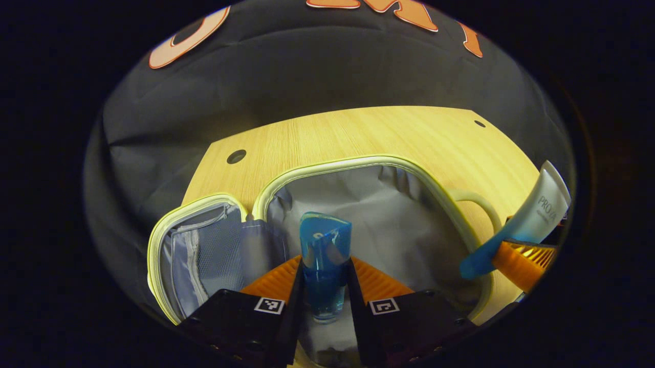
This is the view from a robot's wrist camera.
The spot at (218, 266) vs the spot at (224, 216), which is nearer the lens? the spot at (218, 266)
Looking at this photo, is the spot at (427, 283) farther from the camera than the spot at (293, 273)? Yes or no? yes
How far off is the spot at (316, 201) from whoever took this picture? 23.1 cm
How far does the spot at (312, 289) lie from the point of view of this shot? 11.0 cm
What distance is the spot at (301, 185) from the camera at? 21.7 cm
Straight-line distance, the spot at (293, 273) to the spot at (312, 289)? 2.4 cm
